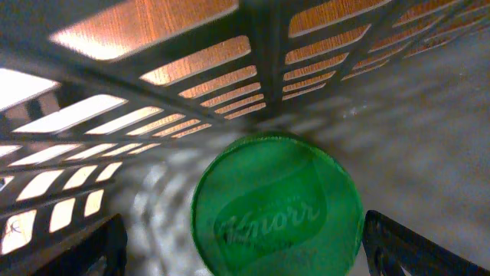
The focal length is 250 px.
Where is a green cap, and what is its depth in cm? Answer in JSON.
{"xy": [278, 215], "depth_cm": 9.3}
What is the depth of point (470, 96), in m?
0.16
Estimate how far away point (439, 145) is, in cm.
16.5
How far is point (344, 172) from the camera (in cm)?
9.0
